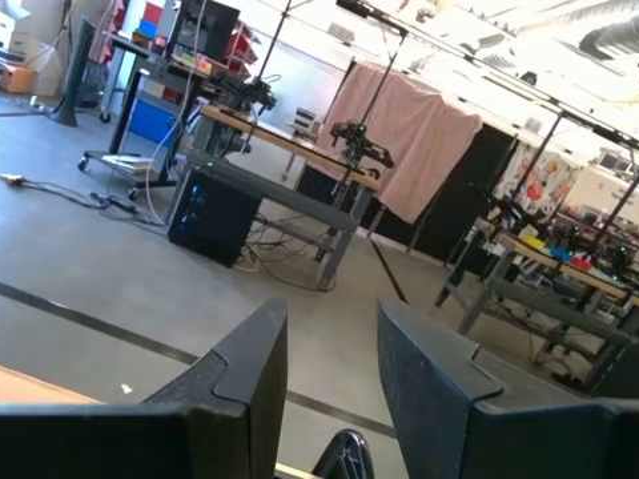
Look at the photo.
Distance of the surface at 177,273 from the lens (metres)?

2.443 m

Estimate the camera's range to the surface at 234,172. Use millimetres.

2720 mm

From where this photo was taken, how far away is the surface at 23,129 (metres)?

3.610 m

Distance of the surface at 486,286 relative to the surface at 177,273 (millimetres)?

2250 mm

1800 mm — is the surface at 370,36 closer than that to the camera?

no

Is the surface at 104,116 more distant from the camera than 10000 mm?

no

